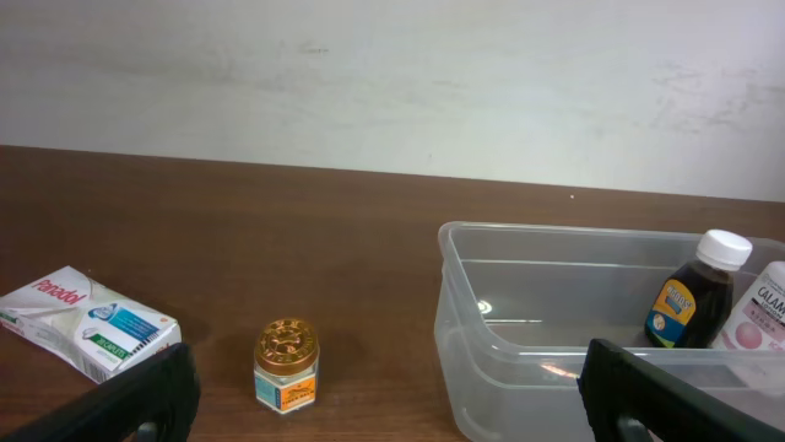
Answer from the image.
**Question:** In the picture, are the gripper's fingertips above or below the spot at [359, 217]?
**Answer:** below

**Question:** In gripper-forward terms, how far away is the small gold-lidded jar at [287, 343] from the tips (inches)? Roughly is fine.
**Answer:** 5 in

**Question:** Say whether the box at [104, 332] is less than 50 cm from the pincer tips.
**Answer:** yes

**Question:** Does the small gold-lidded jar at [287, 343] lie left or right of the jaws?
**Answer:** left

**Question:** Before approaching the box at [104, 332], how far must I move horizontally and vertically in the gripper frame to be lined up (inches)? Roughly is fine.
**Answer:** 7 in to the left and 4 in down

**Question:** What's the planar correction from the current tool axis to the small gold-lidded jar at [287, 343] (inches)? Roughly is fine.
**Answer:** 3 in to the left and 4 in down

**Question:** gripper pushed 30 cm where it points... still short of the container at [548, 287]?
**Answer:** no

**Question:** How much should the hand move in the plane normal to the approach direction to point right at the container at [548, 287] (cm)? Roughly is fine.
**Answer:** 14 cm to the right and 13 cm down

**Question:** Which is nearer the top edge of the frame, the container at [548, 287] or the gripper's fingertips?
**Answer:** the container at [548, 287]

